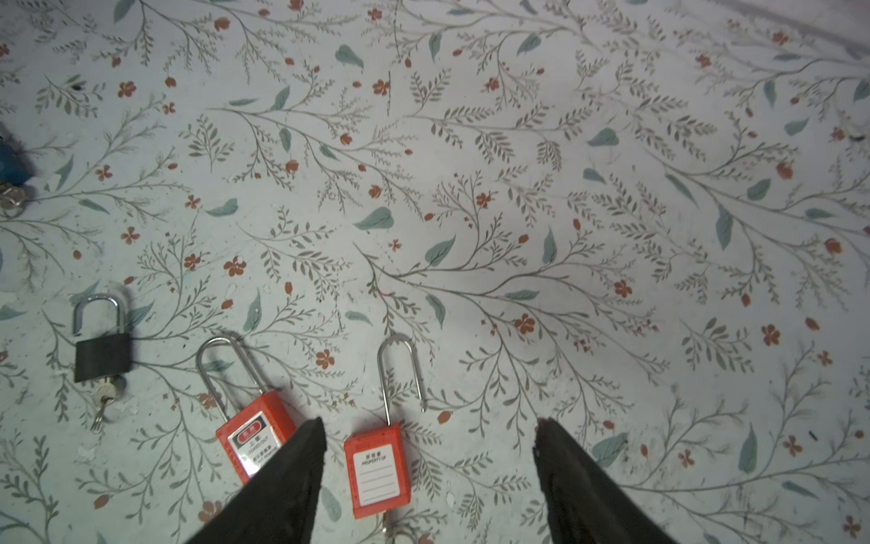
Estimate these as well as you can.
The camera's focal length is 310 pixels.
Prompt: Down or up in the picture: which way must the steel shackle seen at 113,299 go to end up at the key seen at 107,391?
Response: down

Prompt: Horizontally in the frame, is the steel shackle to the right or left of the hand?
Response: left

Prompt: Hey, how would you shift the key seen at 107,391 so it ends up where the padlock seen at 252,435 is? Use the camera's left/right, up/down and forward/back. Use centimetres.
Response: right by 11.5cm, down by 2.3cm, back by 1.4cm

